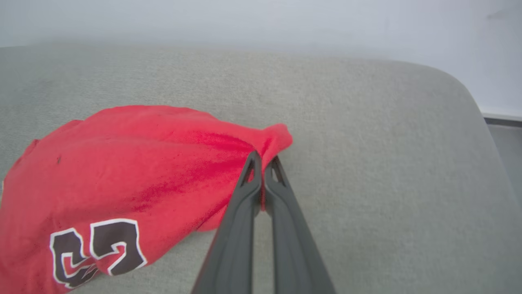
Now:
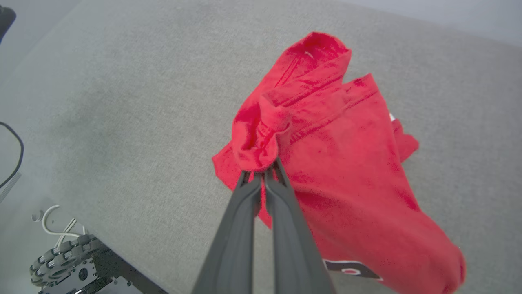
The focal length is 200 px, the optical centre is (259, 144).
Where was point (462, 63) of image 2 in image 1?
[304, 93]
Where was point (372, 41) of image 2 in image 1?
[219, 89]
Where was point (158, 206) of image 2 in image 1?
out of view
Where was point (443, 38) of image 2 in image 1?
[287, 70]
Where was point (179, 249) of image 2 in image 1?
out of view
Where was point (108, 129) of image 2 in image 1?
out of view
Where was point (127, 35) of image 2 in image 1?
out of view
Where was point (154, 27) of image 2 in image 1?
out of view
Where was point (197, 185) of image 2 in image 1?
out of view
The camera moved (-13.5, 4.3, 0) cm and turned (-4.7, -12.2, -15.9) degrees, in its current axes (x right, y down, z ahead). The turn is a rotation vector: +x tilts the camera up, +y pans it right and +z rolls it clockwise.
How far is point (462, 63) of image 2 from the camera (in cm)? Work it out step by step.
Same point in image 1: (304, 93)
Lens distortion: too large to triangulate
Estimated depth ≈ 25.9 cm
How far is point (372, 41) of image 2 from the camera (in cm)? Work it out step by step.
Same point in image 1: (219, 89)
Lens distortion: small
With the camera's turn undone = (219, 89) rotated by (4.7, 12.2, 15.9) degrees = (280, 69)
Shift in x = 280 - 372 = -92 px
Pixels from centre = 280 - 259 = 21 px
Depth = (focal length × move right - pixels from centre × move ahead) / shift = (200 × (-13.5) - 21 × 0) / (-92) = (-2700 - 0) / (-92) = -2700 / (-92) = 29.3 cm
